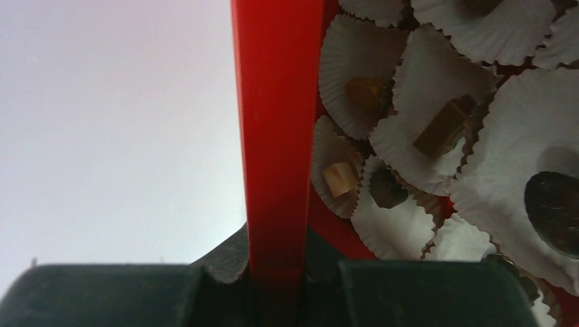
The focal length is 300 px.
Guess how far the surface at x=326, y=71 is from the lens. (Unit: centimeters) 24.8
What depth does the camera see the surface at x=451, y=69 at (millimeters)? 169
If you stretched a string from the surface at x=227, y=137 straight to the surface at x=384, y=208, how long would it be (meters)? 0.264
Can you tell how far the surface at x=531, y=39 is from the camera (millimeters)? 134
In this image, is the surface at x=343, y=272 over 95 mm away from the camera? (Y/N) N.
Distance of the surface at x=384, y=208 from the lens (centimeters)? 24.3
